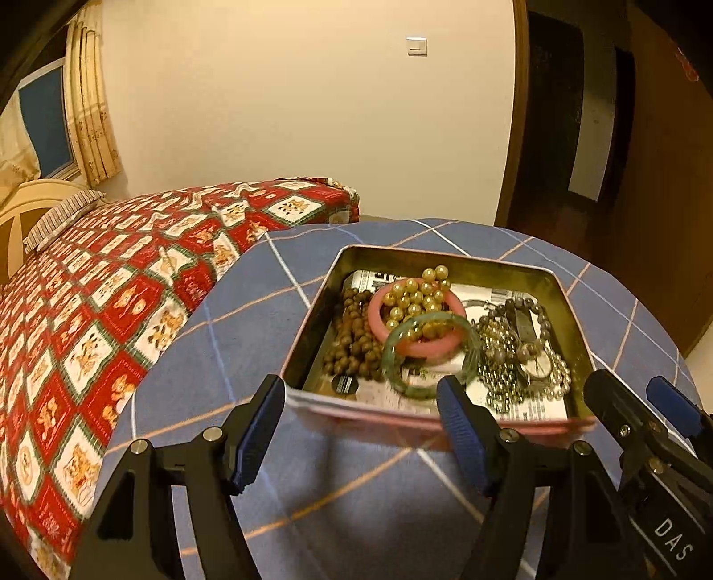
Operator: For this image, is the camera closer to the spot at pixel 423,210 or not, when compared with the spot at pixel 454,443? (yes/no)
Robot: no
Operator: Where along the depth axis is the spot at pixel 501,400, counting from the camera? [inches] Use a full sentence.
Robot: From the lens, the spot at pixel 501,400 is about 6.6 inches away.
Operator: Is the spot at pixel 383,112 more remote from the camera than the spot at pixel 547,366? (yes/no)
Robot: yes
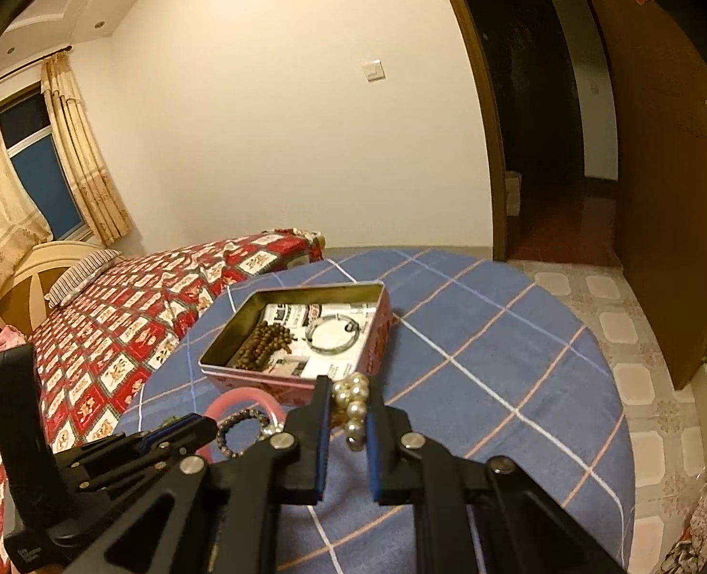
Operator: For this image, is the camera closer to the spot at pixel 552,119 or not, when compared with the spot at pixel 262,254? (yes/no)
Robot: no
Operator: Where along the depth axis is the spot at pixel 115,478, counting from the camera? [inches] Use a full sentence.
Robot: From the lens, the spot at pixel 115,478 is about 3.4 inches away.
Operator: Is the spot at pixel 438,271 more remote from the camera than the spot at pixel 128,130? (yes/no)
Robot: no
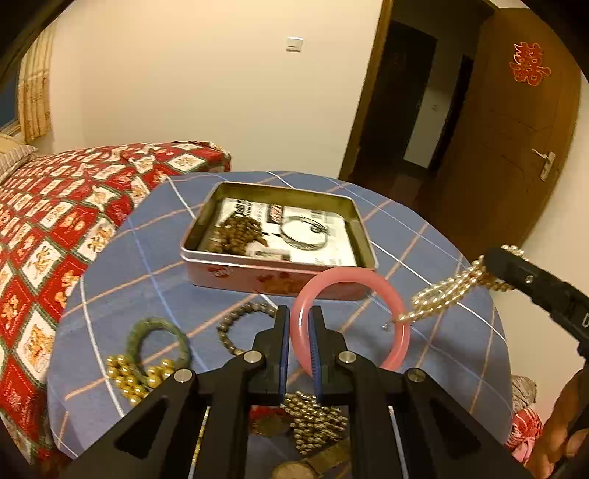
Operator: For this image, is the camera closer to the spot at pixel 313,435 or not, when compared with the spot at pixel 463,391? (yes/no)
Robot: yes
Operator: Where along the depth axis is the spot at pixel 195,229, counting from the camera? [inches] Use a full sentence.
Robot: From the lens, the spot at pixel 195,229 is about 9.2 inches away.
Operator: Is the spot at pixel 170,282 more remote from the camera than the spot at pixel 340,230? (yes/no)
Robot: no
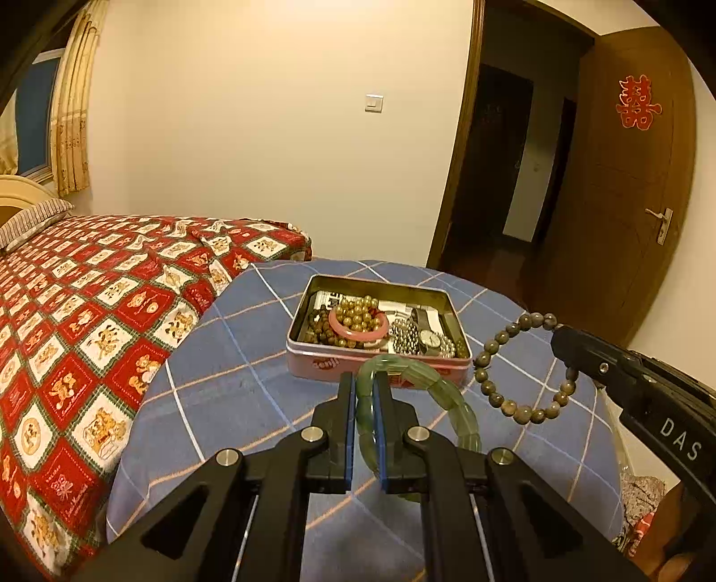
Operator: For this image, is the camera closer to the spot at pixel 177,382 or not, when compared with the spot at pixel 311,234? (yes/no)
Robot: yes
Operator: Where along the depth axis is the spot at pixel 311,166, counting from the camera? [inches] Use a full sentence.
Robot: From the lens, the spot at pixel 311,166 is about 52.7 inches away.
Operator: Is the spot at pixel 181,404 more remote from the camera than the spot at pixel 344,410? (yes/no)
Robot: yes
